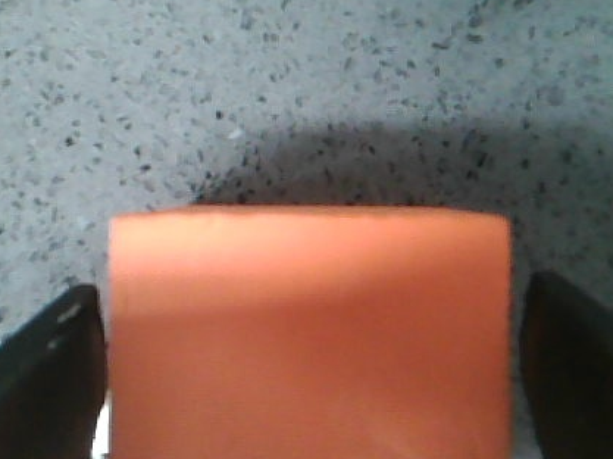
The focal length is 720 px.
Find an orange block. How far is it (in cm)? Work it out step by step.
Pixel: (310, 355)
Edges: (109, 356), (507, 356)
Span in pixels = 507 - 109 = 398 px
Physical span ≈ 5.8 cm
Depth = focal length × physical span / span in pixels = 720 × 5.8 / 398 = 10.5 cm
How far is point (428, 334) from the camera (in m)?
0.107
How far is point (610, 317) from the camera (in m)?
0.099
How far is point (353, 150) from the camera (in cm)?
17.2
